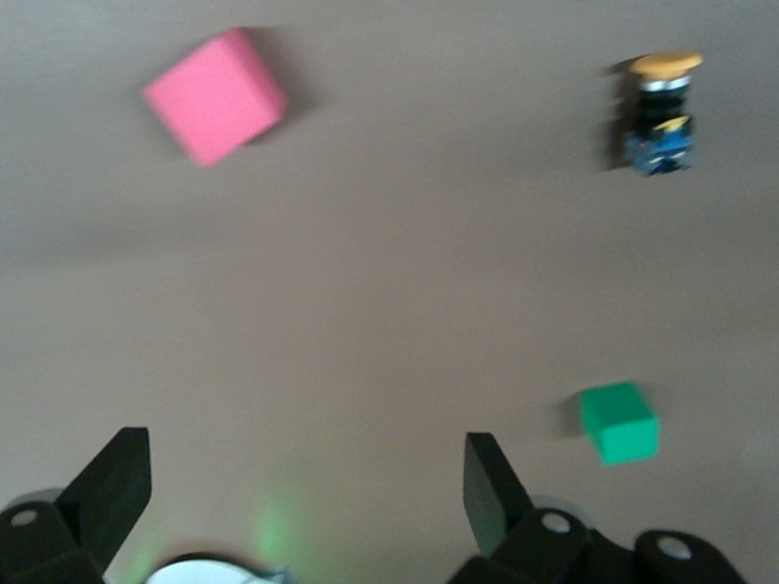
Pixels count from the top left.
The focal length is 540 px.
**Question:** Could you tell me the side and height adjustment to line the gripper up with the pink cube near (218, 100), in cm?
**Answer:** Left: 6.5 centimeters, then up: 14.5 centimeters.

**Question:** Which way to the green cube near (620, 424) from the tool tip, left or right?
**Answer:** Right.

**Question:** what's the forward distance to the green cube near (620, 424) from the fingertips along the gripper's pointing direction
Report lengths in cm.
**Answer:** 30.2 centimeters.

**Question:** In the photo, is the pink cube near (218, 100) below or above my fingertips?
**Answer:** Above.

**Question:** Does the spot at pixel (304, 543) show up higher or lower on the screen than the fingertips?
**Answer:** Lower.

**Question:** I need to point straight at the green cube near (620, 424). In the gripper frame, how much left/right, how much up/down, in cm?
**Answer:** Right: 25.9 centimeters, then down: 11.3 centimeters.

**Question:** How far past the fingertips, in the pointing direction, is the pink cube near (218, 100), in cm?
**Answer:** 17.8 centimeters.

